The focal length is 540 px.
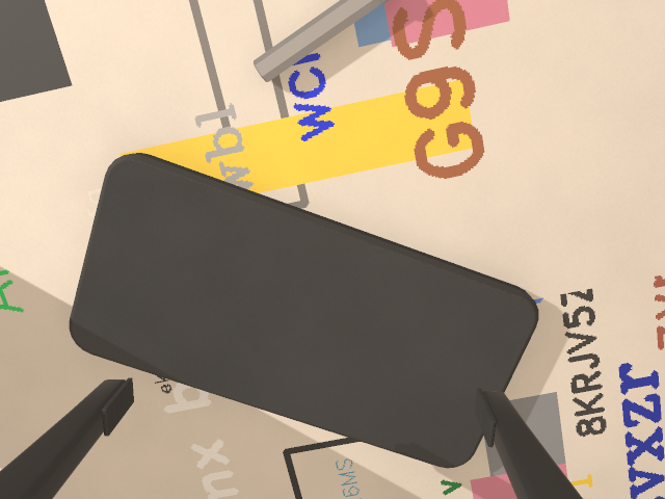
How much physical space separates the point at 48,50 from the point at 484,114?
13.9 cm

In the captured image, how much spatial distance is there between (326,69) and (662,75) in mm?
106

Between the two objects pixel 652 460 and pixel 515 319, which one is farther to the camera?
pixel 652 460

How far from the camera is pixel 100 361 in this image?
0.199 meters

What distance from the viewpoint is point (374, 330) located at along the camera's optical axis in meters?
0.183

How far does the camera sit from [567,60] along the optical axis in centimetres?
16.6

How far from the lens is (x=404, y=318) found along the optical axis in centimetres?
18.1

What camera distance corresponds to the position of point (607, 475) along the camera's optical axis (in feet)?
0.665

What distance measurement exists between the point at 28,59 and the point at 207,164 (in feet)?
0.207

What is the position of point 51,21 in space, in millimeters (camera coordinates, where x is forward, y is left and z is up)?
(170, 87, 71)

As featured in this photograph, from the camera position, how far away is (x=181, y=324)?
7.29 inches

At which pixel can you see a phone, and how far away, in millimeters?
(294,312), 182 millimeters

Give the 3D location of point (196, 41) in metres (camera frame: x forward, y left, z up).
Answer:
(0.169, 0.042, 0.065)

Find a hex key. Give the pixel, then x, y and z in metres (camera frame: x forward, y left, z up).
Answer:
[312, 35], at (0.161, 0.006, 0.064)

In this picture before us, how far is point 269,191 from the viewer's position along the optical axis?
7.11 inches

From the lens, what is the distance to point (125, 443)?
208 millimetres

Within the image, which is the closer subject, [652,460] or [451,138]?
[451,138]

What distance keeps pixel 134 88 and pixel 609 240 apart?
164 mm
